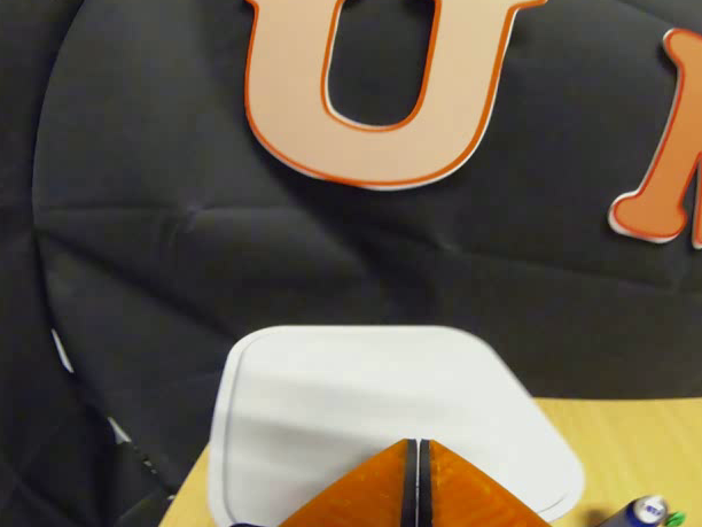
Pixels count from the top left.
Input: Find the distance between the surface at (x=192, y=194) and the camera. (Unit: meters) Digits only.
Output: 0.455
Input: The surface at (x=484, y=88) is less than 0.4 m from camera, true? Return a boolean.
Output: True
